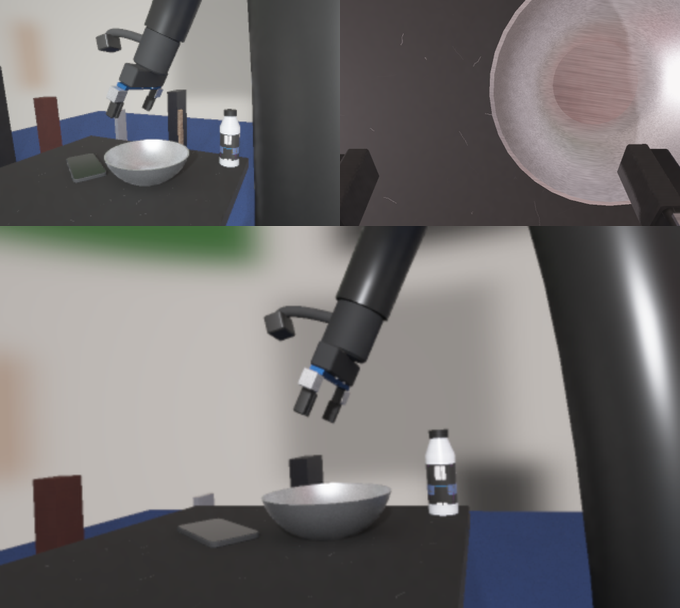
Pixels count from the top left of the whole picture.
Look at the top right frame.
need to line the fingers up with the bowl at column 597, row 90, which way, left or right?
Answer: In this image, the bowl at column 597, row 90 sits on the gripper's right.
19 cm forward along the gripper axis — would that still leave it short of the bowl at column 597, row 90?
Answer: No
